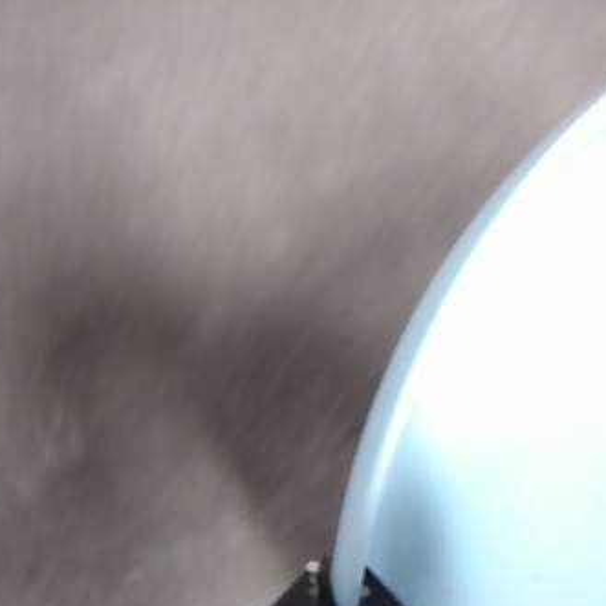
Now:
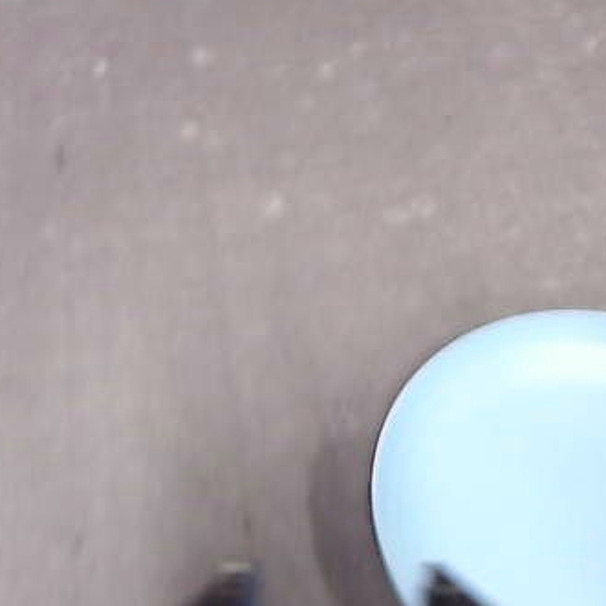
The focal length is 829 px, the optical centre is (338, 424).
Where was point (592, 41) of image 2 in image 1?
out of view
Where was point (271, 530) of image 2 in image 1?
out of view
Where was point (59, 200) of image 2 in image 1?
out of view
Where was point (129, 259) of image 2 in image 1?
out of view
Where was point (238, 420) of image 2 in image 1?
out of view
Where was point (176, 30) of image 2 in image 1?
out of view
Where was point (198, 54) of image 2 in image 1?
out of view
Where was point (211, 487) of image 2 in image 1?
out of view
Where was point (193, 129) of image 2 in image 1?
out of view
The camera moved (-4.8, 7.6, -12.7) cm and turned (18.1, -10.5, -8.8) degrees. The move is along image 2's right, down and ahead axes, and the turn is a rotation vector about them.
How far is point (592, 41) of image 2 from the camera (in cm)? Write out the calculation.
In image 1: out of view, so can't triangulate
Depth ≈ 57.4 cm
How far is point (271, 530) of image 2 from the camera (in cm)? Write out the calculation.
In image 1: out of view, so can't triangulate
Depth ≈ 36.6 cm
